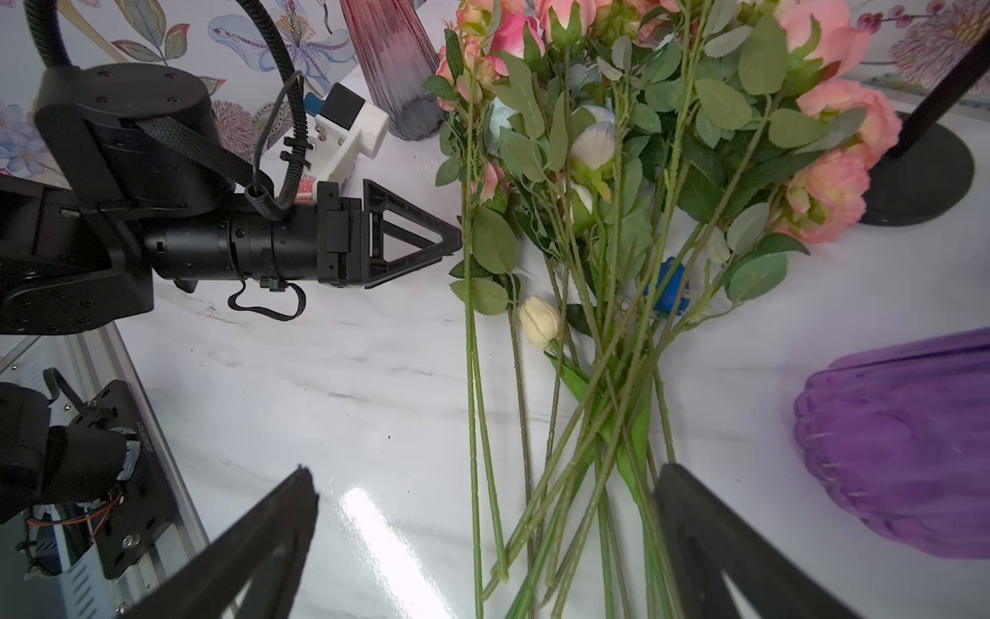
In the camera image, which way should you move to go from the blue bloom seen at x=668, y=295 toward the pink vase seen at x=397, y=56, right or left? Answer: Left.
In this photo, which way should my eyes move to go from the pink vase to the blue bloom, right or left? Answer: Right.
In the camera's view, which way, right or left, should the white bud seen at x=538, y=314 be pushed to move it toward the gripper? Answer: Left.
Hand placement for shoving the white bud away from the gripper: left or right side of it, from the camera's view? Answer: Left.
